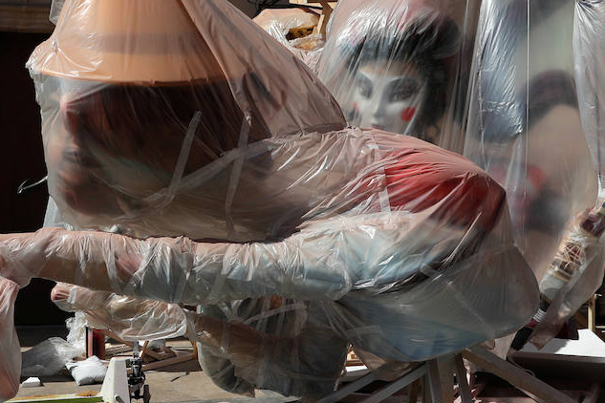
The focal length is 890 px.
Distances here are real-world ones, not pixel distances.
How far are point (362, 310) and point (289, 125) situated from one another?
861 millimetres

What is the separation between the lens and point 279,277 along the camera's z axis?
3.73m

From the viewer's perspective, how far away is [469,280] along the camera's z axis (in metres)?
3.93

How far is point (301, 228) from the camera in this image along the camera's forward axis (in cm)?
389

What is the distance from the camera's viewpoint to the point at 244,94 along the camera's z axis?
3.79 m

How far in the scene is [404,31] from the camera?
4643mm

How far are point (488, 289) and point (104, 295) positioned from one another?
184 cm

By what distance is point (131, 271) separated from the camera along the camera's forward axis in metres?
3.55

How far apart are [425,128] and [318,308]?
1244 millimetres

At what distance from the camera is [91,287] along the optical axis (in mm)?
3599

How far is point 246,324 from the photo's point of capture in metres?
4.48

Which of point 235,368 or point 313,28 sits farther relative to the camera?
point 313,28

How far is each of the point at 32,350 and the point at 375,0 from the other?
422cm

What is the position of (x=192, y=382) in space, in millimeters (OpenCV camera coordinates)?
(-921, 1499, 7501)

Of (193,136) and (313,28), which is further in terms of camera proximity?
(313,28)

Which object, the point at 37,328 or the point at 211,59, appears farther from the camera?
the point at 37,328

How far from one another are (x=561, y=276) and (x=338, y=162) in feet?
5.24

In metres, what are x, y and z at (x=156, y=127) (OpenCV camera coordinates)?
(-0.59, -0.30, 3.59)

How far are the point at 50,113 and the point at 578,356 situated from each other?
506cm

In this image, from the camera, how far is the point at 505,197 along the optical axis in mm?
4104

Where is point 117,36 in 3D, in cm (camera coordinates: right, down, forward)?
(-76, -68, 359)

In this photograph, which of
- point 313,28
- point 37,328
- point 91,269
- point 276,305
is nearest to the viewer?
point 91,269

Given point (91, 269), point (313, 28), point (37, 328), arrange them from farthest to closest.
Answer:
1. point (37, 328)
2. point (313, 28)
3. point (91, 269)
